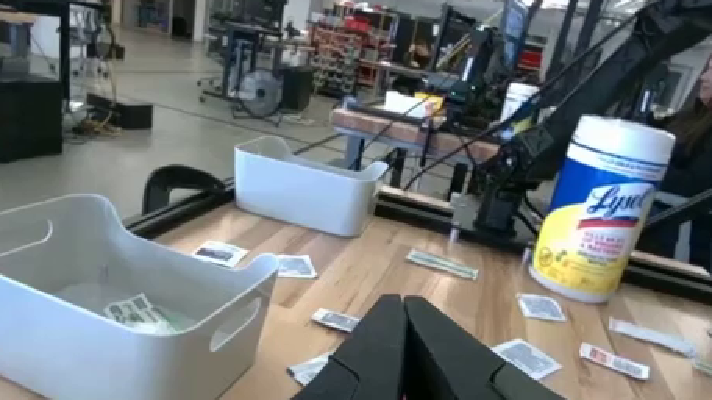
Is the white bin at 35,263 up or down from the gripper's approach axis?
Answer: Down.
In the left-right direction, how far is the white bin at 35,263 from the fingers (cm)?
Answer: 26.4cm left.
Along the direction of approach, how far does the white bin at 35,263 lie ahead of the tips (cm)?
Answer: 26.1cm.
